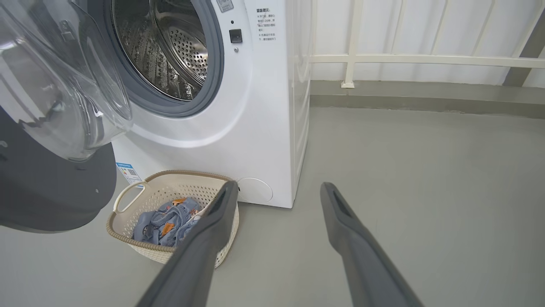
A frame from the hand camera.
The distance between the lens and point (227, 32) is 0.366 meters.
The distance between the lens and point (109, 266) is 0.518 meters.
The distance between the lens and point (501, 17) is 0.874 meters.
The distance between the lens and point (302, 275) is 0.467 meters.
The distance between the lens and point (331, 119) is 1.059 meters.
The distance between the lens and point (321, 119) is 1.066 meters.
